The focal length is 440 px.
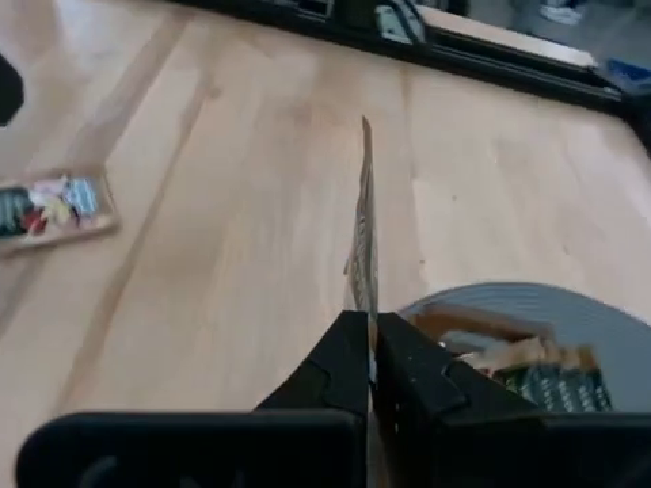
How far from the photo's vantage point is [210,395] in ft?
0.75

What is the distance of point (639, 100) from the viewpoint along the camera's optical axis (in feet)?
1.82

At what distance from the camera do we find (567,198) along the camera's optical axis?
1.401 ft

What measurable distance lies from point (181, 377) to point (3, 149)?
0.681ft

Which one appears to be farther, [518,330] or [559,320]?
[559,320]

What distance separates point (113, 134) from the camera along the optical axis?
333 mm

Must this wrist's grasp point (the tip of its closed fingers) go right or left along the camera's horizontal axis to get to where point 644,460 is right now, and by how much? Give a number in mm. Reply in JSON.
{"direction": "right", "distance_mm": 17}

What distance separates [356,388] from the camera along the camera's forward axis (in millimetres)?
66

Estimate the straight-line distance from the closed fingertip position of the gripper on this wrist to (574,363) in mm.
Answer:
154

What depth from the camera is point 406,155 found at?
0.41 meters

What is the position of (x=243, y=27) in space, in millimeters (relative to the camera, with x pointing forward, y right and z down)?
(486, -90, -239)

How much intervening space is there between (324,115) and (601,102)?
1.270 ft

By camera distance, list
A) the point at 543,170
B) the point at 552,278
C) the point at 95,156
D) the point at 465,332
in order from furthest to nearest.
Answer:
the point at 543,170, the point at 552,278, the point at 95,156, the point at 465,332

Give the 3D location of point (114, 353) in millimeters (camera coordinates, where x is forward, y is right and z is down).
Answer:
(231, -111, 58)

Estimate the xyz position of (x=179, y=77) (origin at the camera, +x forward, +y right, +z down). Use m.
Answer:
(0.400, -0.132, -0.151)

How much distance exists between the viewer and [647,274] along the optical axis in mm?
382

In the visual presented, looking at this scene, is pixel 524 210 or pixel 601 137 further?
pixel 601 137

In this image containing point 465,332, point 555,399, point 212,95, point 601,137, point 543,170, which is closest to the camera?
point 555,399

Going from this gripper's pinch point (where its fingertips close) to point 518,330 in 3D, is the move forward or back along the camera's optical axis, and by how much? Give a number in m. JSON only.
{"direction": "forward", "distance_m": 0.116}

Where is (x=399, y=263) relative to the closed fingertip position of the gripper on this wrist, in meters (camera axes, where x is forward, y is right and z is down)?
(0.212, 0.043, -0.005)

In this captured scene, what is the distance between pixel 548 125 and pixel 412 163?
22.1 centimetres

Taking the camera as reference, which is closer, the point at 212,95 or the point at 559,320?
the point at 559,320

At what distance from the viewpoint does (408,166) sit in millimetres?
398

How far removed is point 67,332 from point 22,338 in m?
0.02

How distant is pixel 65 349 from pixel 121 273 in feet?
0.17

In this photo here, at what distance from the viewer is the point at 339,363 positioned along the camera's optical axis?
0.243 ft

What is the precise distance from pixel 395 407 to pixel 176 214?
0.827 ft
